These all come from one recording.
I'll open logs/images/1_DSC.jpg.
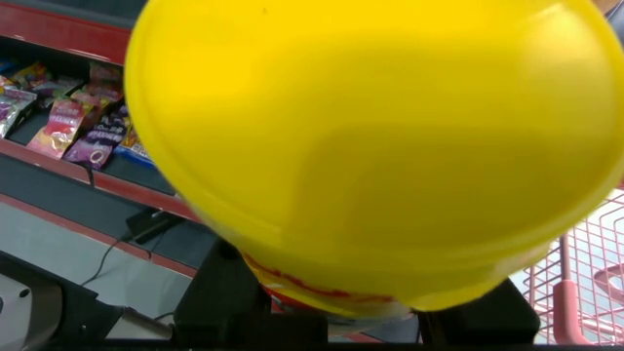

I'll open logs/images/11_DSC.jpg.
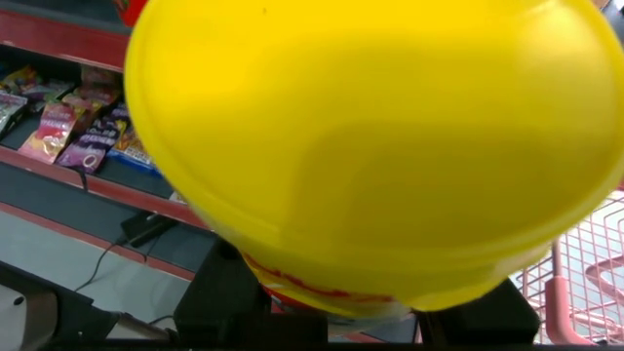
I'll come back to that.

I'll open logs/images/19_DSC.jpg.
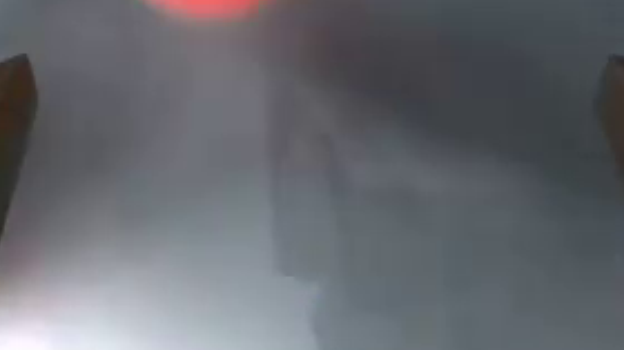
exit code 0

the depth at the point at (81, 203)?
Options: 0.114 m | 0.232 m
0.232 m

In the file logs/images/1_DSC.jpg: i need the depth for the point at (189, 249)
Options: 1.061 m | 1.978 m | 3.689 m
1.061 m

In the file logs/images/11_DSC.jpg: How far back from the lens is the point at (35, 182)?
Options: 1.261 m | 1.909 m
1.261 m

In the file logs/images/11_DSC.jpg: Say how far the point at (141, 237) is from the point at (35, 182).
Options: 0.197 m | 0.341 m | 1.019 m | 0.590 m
0.590 m

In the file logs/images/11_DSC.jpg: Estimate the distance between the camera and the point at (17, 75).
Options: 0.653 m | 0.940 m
0.940 m

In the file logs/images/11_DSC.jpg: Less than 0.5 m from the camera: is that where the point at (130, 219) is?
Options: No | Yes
No

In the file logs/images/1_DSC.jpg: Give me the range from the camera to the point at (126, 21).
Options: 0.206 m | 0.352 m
0.352 m

